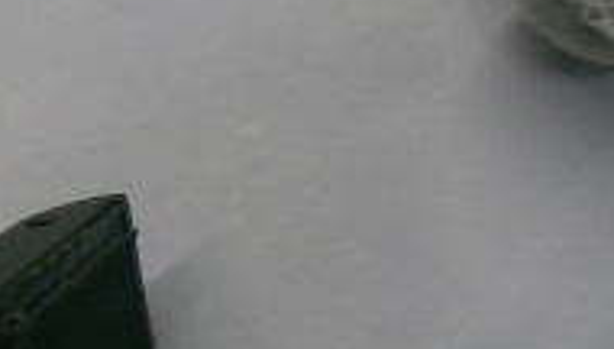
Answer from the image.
> How far is the spot at pixel (337,253) from me, looking through this camera, in mm?
From the lens, the spot at pixel (337,253) is about 104 millimetres away.
> How far is the spot at pixel (496,56) from me, looking through this camera, in mm?
From the lens, the spot at pixel (496,56) is about 116 millimetres away.
> How far is the spot at pixel (370,21) from me, looking through this camera, in mm?
From the lens, the spot at pixel (370,21) is about 123 millimetres away.
> How far is the spot at pixel (605,166) from me, looking through this camera, in mm?
From the lens, the spot at pixel (605,166) is about 104 millimetres away.
